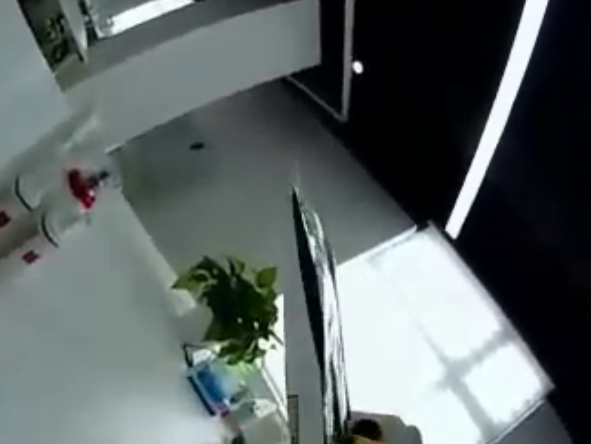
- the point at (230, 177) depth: 329.8cm
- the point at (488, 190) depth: 256.2cm
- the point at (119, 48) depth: 247.7cm
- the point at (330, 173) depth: 332.3cm
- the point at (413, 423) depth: 220.3cm
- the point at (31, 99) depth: 62.3cm
